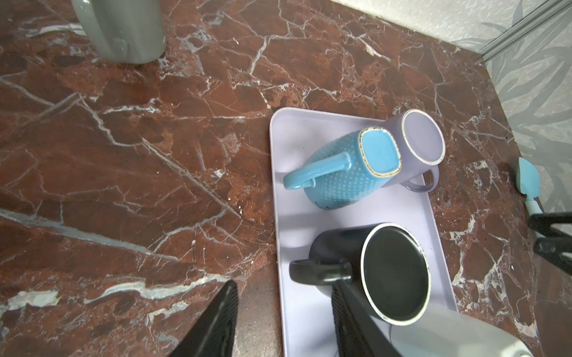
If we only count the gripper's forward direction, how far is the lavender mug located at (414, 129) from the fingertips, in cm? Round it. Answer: 19 cm.
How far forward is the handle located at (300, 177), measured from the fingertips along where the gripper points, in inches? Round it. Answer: About 5 in.
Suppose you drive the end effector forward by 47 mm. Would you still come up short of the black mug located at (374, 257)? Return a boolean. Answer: True
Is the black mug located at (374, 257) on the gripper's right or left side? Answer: Looks like right.
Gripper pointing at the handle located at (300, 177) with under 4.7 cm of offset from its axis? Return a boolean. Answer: True
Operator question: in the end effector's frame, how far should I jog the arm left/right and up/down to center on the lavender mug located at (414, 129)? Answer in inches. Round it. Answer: Move the gripper 7 in right and 1 in up.
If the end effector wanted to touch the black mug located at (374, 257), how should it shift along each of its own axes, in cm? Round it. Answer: The fingertips will meet the black mug located at (374, 257) after a gripper-frame move of 8 cm right, 5 cm down and 7 cm forward.
